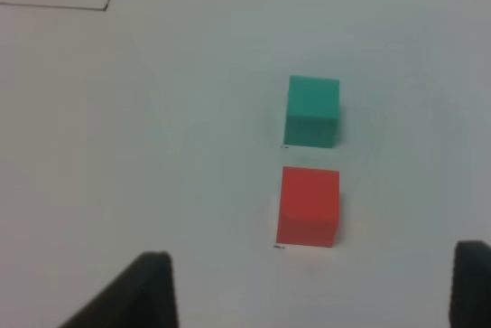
I want to know the distance between the gripper fingertips and the red block near (310, 190). (in inches) Number only.
=> 10.0
Forward distance along the gripper's axis, fingertips to the teal cube near (311, 122) in inches? Number only.
=> 11.5
The teal cube near (311, 122), relative to the gripper: left side or right side?
=> right
